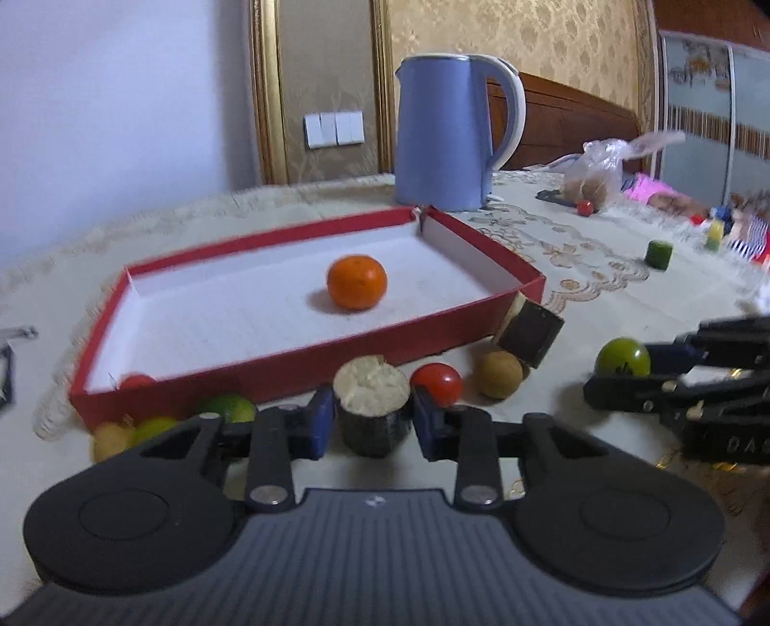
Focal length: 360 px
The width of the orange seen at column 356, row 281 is 1.7 inches.
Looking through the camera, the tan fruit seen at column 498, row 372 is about 7.0 inches away.
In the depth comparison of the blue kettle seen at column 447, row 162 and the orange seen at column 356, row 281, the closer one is the orange.
